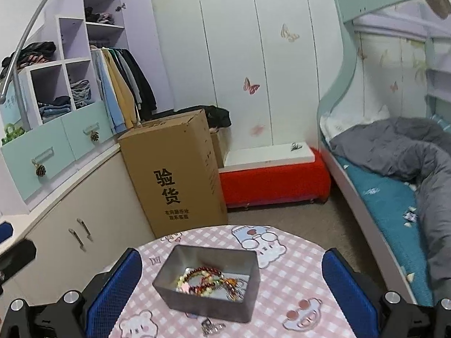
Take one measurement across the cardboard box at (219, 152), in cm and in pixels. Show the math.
Actual span ≈ 28.4 cm
Endpoints: (219, 128), (219, 168)
Span in the image = 168 - 128 = 40 px
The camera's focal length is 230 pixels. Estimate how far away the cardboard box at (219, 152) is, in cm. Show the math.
Depth = focal length * actual span / span in the image = 230 * 28.4 / 40 = 163.3 cm
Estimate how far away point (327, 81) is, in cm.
147.2
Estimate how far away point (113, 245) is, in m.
1.02
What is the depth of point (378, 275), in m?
0.97
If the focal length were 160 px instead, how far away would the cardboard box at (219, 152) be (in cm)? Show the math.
Depth = focal length * actual span / span in the image = 160 * 28.4 / 40 = 113.6 cm
